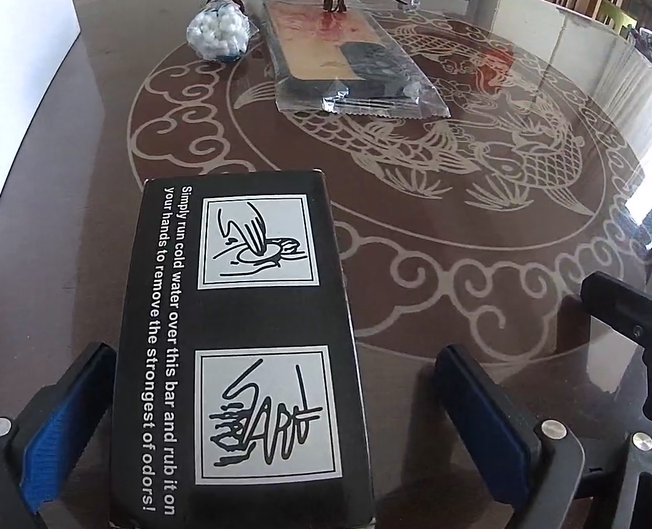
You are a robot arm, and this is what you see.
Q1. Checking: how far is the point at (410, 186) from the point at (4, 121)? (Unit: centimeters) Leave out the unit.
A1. 21.7

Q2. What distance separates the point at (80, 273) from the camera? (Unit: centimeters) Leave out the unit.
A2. 12.5

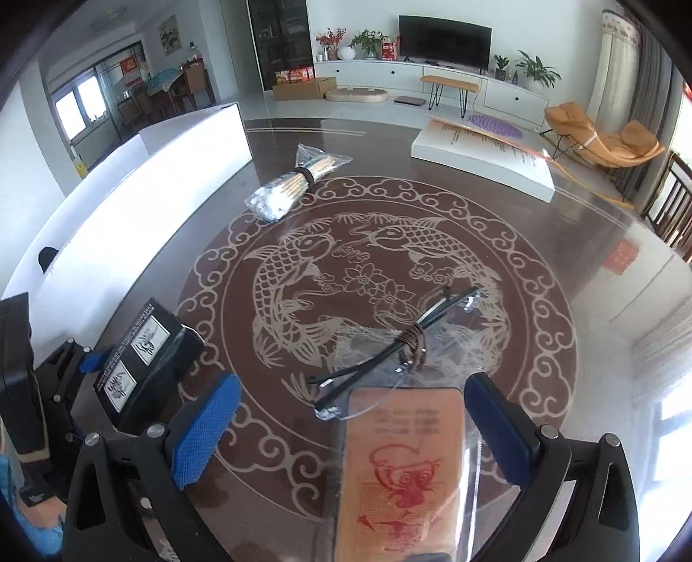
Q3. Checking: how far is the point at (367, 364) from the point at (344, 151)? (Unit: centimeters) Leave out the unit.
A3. 31.6

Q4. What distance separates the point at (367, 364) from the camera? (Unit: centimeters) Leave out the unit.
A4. 15.9

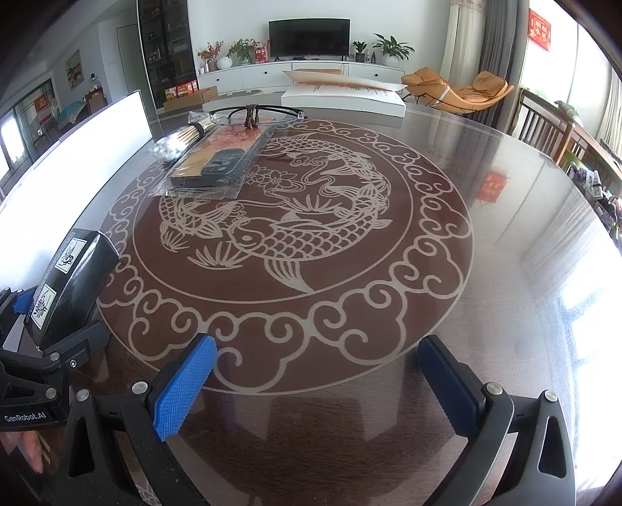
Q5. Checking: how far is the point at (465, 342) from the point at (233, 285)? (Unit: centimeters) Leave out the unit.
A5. 14.1

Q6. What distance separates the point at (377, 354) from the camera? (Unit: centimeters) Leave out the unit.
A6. 11.3

